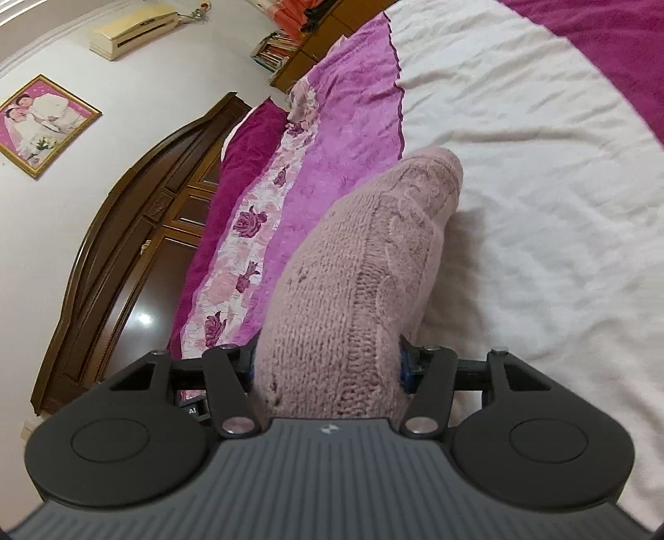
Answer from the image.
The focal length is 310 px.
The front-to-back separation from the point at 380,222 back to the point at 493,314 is 4.6 centimeters.
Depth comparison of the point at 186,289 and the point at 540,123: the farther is the point at 186,289.
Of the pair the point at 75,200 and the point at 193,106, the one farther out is the point at 193,106.
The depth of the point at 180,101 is 165.5 centimeters.
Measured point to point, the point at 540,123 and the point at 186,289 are 91.8 centimeters apart.
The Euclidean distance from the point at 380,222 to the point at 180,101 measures 207.7 centimeters.
